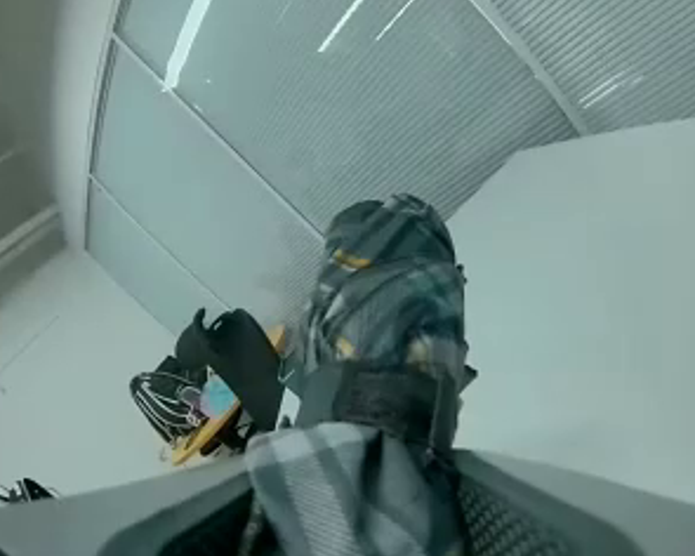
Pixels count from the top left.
Operator: distance from camera to the surface at (465, 43)? Tell me briefly.
Robot: The surface at (465, 43) has a depth from the camera of 0.87 m.
Operator: Is it the case that the surface at (224, 48) lies farther from the camera than the surface at (641, 100)? Reply YES or NO.
Robot: YES
Operator: More than 6 m between the camera and the surface at (154, 338)? Reply YES or NO.
Robot: NO
Operator: Is the surface at (189, 316) nearer the camera than the surface at (199, 208) is? Reply YES or NO.
Robot: NO
